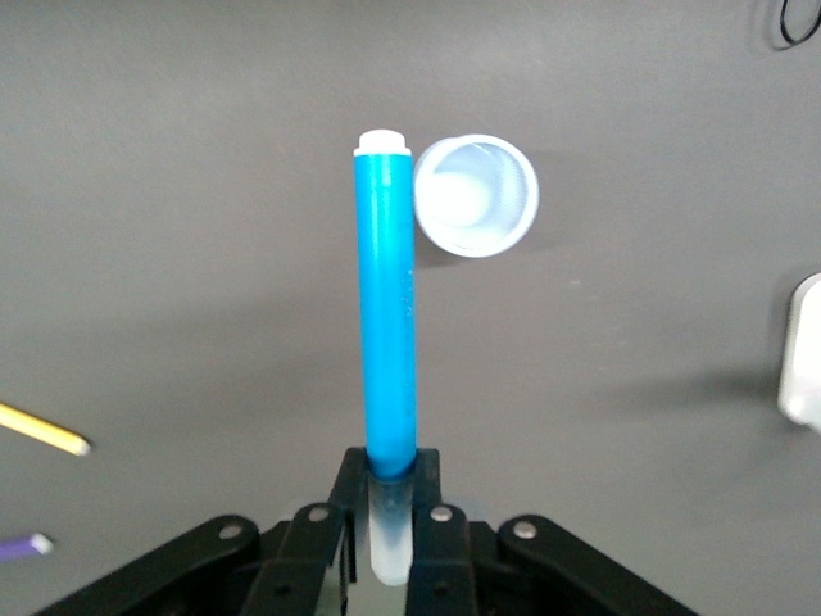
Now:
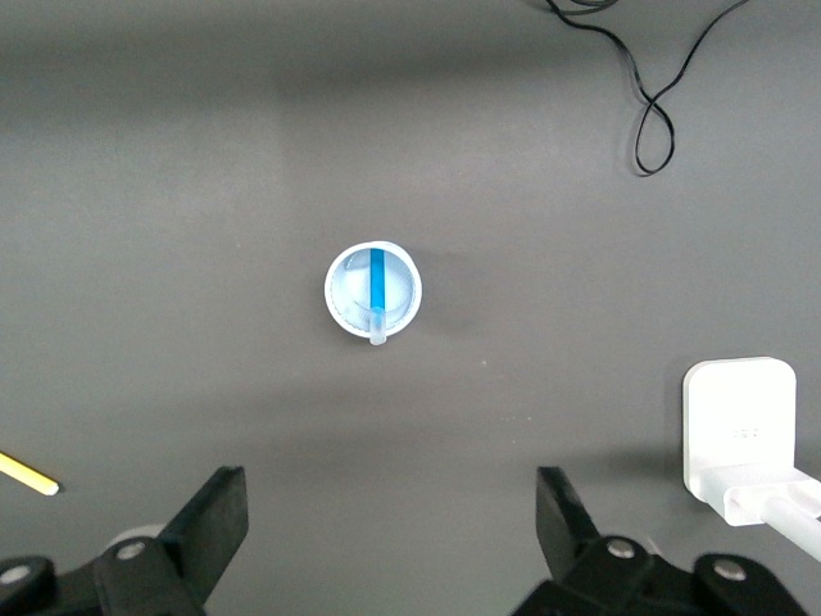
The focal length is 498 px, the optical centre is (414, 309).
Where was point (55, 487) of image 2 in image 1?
[83, 443]
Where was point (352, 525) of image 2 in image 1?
hidden
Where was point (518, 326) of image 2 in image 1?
[618, 239]
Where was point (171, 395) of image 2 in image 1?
[208, 335]
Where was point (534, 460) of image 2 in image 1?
[625, 387]
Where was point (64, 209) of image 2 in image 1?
[47, 105]
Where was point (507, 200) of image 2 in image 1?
[615, 84]
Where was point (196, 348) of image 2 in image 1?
[235, 278]
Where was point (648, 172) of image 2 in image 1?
[790, 42]
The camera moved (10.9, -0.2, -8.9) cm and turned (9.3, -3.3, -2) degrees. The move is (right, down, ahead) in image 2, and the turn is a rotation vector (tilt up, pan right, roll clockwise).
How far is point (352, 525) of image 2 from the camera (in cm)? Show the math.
In image 1: hidden, so can't triangulate
Estimated depth ≈ 61.2 cm
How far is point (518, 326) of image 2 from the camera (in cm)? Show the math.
In image 1: (618, 239)
Lens distortion: small
With the camera's turn undone = (618, 239) rotated by (-9.3, 3.3, 2) degrees = (651, 327)
Shift in x = 651 − 518 = 133 px
Pixels from centre = 651 − 414 = 237 px
Depth = (focal length × move right − pixels from centre × move ahead) ÷ shift = (498 × 10.9 − 237 × (-8.9)) ÷ 133 = (5428.2 − (-2109.3)) ÷ 133 = 7537.5 ÷ 133 = 56.7 cm
